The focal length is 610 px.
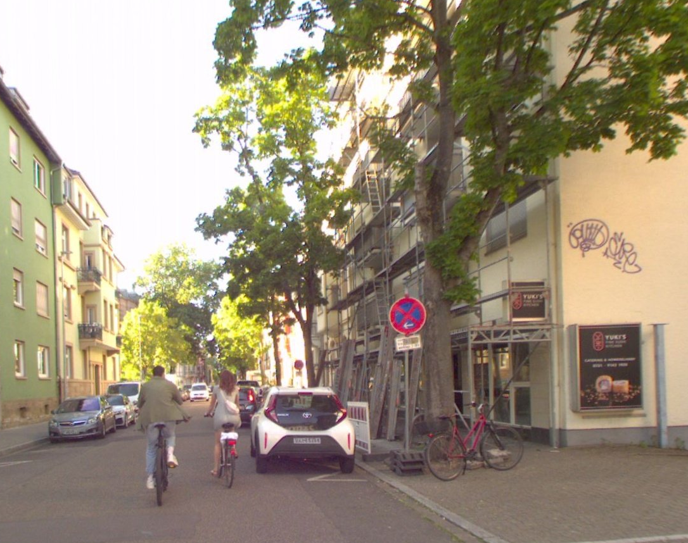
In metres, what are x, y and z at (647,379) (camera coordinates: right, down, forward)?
(5.54, 2.12, 12.77)

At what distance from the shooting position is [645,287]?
43.0 feet

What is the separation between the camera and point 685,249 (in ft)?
43.7

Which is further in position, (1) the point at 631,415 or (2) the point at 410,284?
(2) the point at 410,284

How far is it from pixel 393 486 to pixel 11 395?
1908 centimetres

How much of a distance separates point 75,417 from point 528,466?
44.9 feet

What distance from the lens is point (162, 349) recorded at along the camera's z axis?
206 ft

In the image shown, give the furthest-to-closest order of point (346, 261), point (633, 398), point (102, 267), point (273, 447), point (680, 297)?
1. point (102, 267)
2. point (346, 261)
3. point (680, 297)
4. point (633, 398)
5. point (273, 447)

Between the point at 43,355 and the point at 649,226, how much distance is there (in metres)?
24.7

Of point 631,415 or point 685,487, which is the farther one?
point 631,415

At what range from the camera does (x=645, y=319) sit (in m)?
12.9

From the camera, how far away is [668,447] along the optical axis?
12.2 m

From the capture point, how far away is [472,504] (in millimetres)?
7677

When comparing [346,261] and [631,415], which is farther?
[346,261]

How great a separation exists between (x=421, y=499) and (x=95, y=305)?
33.0 metres

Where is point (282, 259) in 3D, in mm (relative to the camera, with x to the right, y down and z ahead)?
(-2605, -419, 24594)

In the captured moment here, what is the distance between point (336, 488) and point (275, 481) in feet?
3.51

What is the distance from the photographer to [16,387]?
22.7 metres

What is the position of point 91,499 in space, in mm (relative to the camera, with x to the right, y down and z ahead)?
(-3609, 3163, 7878)

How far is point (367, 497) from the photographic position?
824 centimetres

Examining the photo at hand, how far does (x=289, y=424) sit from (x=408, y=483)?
86.0 inches

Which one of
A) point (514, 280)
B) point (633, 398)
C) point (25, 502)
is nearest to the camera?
point (25, 502)

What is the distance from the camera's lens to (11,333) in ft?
74.1
